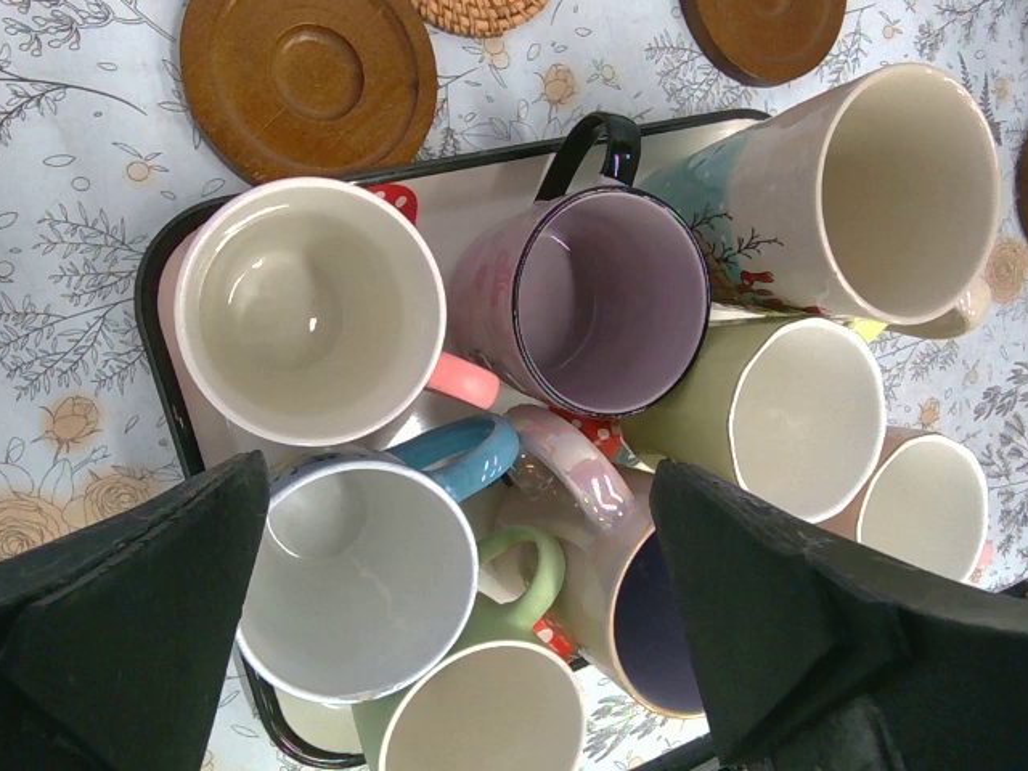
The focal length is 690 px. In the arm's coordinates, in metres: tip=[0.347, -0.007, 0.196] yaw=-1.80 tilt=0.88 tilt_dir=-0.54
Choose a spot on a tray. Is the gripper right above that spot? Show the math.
Tray: at (156, 305)
Going straight down, the gripper lands at: (329, 413)
Error right in the picture ≈ -0.073 m
Error up in the picture ≈ 0.047 m
Picture right, in the arm's axes = (cos(yaw), sin(yaw)) = (cos(-1.80), sin(-1.80)) = (-0.227, -0.974)
Picture up, in the arm's axes = (-sin(yaw), cos(yaw)) = (0.974, -0.227)
Move = error right * picture right + error up * picture up = -0.073 * (-0.227, -0.974) + 0.047 * (0.974, -0.227) = (0.062, 0.060) m
New position = tip + move = (0.347, -0.007) + (0.062, 0.060) = (0.409, 0.053) m
Distance to move = sqrt(0.062^2 + 0.060^2) = 0.086 m
Lined up (within 0.02 m)? 0.086 >= 0.02, so no
